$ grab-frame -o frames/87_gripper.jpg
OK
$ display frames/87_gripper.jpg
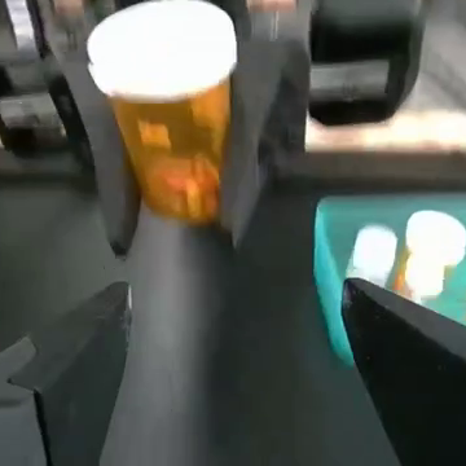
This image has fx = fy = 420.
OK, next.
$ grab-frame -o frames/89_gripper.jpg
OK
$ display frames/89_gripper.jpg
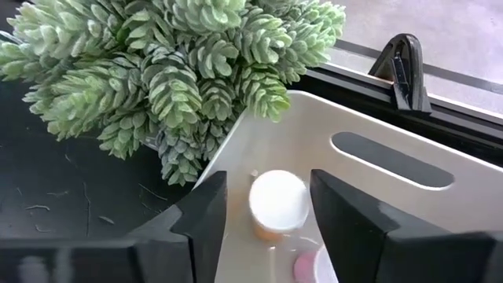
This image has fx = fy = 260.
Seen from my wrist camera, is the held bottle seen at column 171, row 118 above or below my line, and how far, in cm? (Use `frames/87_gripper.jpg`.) up 4.3
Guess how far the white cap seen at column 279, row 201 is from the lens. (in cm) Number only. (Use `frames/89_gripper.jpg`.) 10.2
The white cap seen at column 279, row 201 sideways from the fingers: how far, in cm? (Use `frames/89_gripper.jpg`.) right 0.1
